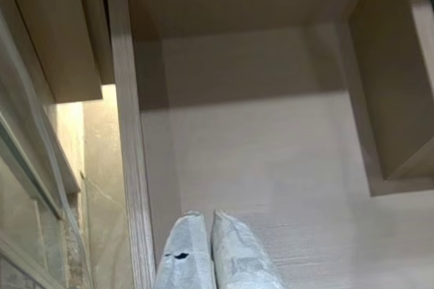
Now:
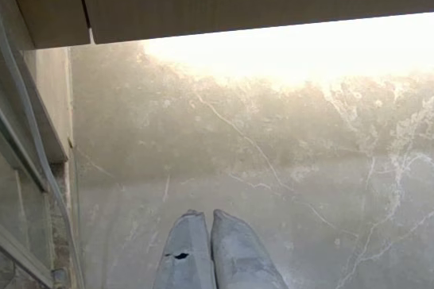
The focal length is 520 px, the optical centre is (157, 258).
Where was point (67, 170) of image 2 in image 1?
[80, 199]
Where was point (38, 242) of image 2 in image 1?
[55, 264]
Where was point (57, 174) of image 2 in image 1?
[72, 203]
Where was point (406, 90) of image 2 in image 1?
hidden
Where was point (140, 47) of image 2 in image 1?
hidden
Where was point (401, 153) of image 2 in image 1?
hidden
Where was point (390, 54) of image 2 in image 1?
hidden
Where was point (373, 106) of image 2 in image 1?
hidden
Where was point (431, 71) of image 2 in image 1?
hidden
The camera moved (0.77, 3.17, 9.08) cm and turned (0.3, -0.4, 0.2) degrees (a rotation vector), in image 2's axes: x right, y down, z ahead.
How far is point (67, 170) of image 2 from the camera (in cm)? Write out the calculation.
Same point in image 1: (80, 199)
Lens distortion: small
Without the rotation = (80, 199) rotated by (-0.3, 0.4, -0.2) degrees = (84, 202)
Shift in y = 202 − 170 = 32 px
Pixels from centre = 202 − 258 = -56 px
Depth = (focal length × move down − pixels from centre × move ahead) / shift = (520 × 3.17 − (-56) × 9.08) / 32 = (1648.4 − (-508.48)) / 32 = 2156.88 / 32 = 67.4 cm
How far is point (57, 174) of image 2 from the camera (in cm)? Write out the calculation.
Same point in image 1: (72, 203)
Lens distortion: small
Without the rotation = (72, 203) rotated by (-0.3, 0.4, -0.2) degrees = (76, 206)
Shift in y = 206 − 174 = 32 px
Pixels from centre = 206 − 258 = -52 px
Depth = (focal length × move down − pixels from centre × move ahead) / shift = (520 × 3.17 − (-52) × 9.08) / 32 = (1648.4 − (-472.16)) / 32 = 2120.56 / 32 = 66.3 cm
